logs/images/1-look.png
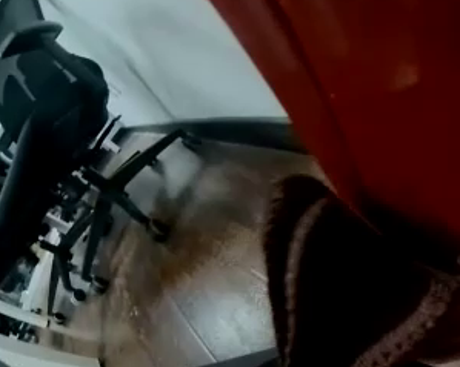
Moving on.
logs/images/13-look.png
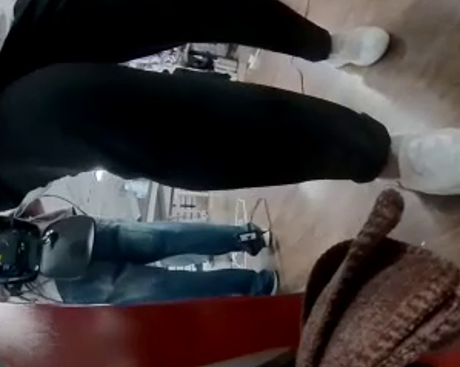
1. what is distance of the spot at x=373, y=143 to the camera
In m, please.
approx. 0.305 m
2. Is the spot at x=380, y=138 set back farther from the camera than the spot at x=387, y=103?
nope
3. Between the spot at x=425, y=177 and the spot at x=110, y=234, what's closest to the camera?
the spot at x=425, y=177
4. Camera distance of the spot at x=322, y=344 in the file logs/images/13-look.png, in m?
approx. 0.065 m
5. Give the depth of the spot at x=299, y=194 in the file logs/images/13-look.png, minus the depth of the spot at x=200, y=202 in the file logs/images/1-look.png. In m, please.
0.167 m
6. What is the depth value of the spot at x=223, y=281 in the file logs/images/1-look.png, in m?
approx. 0.396 m
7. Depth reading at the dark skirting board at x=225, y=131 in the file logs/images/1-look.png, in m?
approx. 0.681 m
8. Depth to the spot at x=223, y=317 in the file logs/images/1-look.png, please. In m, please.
approx. 0.349 m
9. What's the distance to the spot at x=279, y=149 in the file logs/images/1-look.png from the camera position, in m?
approx. 0.534 m
